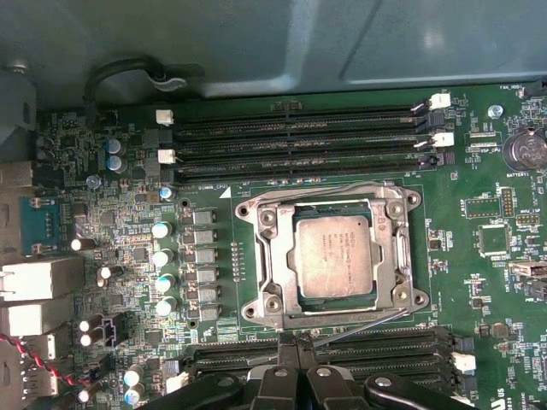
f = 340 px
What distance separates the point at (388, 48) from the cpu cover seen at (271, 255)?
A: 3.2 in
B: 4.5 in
B: 4.5 in
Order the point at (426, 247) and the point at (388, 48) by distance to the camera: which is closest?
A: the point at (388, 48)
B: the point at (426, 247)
A: the point at (388, 48)
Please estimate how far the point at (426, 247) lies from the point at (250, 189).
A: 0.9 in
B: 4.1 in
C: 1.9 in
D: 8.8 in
B: 4.1 in
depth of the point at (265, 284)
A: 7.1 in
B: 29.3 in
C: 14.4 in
A: 7.1 in
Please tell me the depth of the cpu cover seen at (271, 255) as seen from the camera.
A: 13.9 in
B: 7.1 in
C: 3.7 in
B: 7.1 in
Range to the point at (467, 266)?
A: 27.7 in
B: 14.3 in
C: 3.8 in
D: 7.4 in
D: 7.4 in
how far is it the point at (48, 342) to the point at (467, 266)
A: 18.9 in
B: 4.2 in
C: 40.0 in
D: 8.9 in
D: 8.9 in
